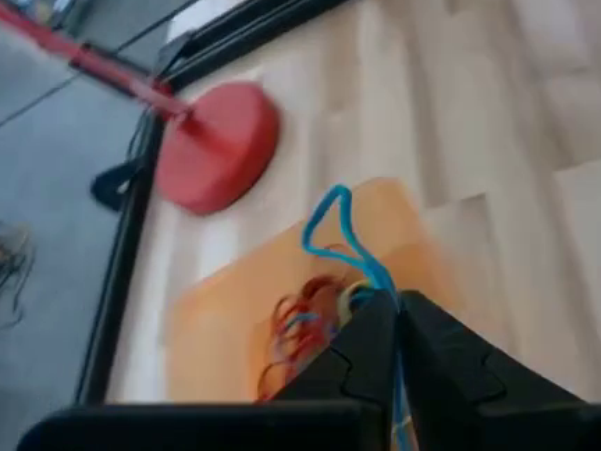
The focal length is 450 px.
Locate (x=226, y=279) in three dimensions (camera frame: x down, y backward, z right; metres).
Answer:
(0.046, -0.397, -0.062)

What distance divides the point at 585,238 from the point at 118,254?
0.425 metres

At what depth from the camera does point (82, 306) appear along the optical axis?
211.6cm

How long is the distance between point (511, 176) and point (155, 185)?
38.8 cm

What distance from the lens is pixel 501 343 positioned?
245 millimetres

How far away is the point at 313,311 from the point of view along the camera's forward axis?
11.88 inches

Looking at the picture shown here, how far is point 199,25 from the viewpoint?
0.606m

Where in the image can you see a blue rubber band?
(341, 238)

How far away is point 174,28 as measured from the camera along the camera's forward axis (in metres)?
0.673

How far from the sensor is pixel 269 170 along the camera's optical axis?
42.8 centimetres

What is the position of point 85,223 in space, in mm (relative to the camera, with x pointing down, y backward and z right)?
(-10, -2413, -1073)

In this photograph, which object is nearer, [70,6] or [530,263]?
[530,263]

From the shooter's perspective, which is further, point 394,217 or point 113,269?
point 113,269

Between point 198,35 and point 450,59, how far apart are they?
0.354 m

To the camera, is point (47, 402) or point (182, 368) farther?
point (47, 402)

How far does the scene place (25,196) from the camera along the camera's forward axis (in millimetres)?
2950

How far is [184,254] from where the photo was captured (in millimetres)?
448

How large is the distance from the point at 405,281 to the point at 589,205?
0.400 ft
